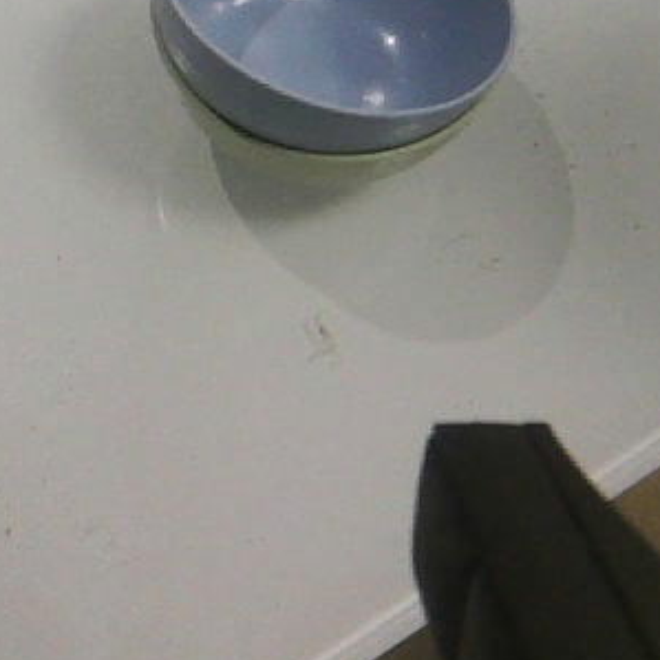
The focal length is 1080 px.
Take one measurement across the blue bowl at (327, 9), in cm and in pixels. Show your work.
Actual span ≈ 13.2 cm
Edges: (153, 6), (511, 6)
Apparent span = 511 − 153 = 358 px
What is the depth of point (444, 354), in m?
0.399
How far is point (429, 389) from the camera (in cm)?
39.2
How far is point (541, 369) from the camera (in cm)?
39.7
